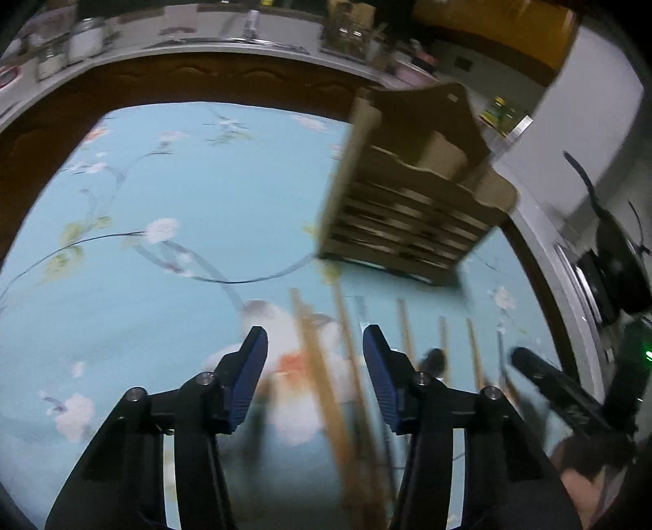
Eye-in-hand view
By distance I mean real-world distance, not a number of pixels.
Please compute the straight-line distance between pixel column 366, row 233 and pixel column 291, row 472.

About 191 millimetres apart.

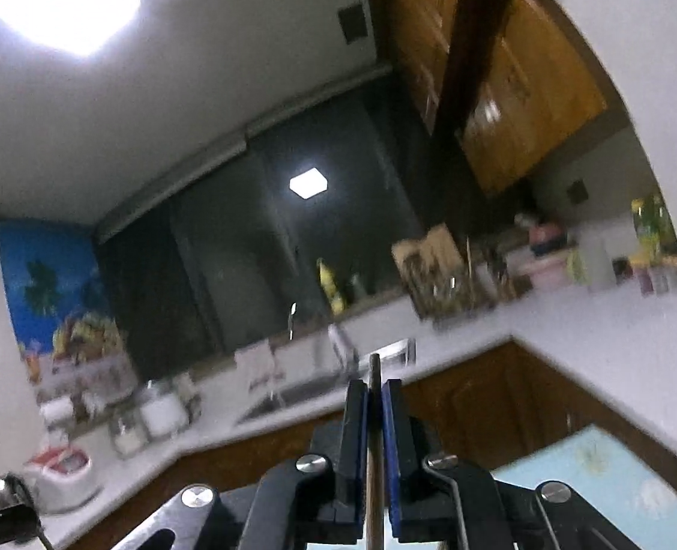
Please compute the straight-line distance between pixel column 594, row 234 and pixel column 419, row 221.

About 898 millimetres apart.

